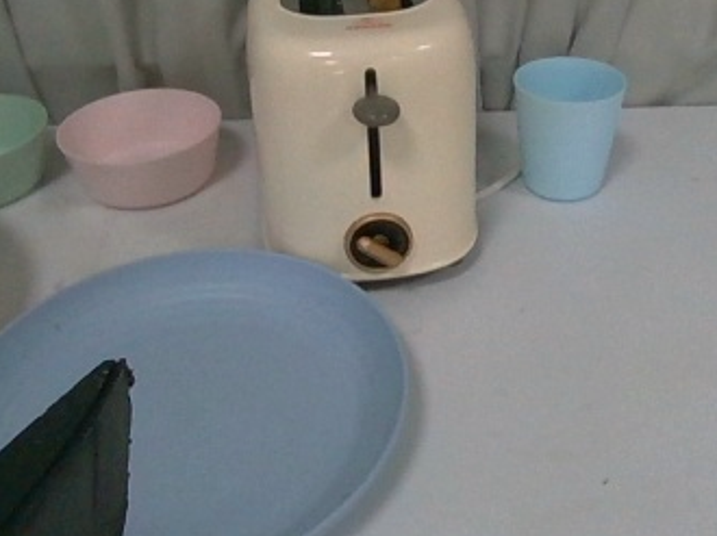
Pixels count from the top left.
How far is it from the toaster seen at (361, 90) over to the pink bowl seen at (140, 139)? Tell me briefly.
Looks like 0.282 meters.
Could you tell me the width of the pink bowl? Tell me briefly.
About 0.112 meters across.
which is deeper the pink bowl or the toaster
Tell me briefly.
The pink bowl is the more distant one.
